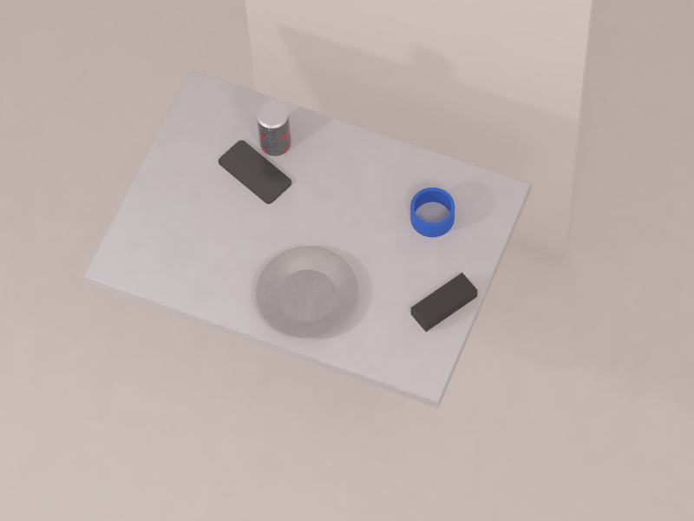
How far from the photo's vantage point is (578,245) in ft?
19.001

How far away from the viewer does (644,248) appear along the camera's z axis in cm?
578.1

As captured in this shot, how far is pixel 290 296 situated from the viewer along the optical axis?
4786 mm

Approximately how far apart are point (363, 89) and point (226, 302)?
33.97 inches

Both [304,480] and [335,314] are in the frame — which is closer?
[335,314]

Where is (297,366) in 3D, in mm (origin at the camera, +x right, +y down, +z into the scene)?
(-118, 254, 5660)

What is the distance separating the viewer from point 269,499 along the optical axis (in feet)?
18.047

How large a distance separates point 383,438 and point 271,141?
979 millimetres

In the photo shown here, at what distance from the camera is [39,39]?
20.086 feet

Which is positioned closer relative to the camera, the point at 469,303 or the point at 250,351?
the point at 469,303

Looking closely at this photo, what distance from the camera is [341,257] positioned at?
15.842 ft

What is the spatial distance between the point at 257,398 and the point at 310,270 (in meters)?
0.879

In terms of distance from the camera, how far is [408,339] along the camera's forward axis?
4.736 m

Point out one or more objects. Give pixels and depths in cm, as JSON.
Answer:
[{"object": "can", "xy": [273, 128], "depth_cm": 484.3}, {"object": "block", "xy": [443, 302], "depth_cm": 473.7}]

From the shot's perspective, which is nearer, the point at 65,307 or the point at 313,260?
the point at 313,260

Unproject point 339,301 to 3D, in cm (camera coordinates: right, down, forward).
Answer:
(-1.5, 8.4, 477.3)

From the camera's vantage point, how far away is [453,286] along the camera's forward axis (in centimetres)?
475.3

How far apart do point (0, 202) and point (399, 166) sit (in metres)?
1.380
